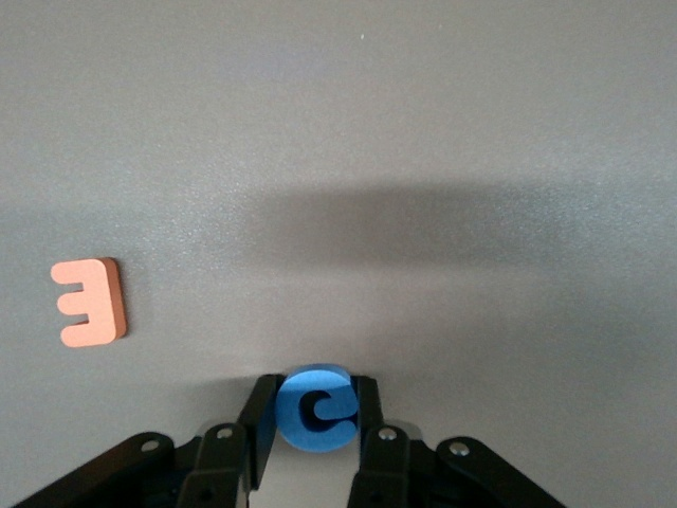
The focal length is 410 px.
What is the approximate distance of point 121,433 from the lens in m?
0.16

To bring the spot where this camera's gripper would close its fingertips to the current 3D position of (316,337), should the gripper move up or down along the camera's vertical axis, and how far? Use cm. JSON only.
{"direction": "up", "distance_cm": 3.2}

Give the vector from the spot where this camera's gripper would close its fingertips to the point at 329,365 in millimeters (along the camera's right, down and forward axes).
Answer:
(6, -21, -8)

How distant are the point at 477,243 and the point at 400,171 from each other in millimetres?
39

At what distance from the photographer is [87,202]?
152mm

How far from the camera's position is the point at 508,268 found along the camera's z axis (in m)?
0.15

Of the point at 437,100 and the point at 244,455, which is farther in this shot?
the point at 437,100

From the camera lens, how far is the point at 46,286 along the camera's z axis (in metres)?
0.15

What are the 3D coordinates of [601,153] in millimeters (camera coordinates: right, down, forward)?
(96, -39, 150)

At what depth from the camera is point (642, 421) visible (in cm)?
15.9

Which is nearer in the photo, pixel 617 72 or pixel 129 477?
pixel 129 477

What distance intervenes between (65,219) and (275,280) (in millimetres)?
82

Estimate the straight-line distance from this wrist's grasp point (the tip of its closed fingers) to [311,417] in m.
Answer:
0.008

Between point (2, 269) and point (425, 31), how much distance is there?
181 mm

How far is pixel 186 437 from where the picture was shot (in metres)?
0.16

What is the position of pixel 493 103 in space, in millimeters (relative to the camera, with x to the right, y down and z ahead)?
(55, -57, 149)

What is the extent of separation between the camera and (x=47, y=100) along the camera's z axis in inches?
5.86

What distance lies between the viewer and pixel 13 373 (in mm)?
158

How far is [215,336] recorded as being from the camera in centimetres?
15.7

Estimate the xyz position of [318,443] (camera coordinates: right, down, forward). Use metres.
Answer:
(-0.009, 0.069, 0.153)

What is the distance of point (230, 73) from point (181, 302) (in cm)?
8.7

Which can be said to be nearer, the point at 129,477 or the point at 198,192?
the point at 129,477

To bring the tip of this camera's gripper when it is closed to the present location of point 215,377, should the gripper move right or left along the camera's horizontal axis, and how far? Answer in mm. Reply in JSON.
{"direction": "left", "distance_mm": 39}

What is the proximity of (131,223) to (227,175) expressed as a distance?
0.04 meters

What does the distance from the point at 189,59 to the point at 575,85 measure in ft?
0.46
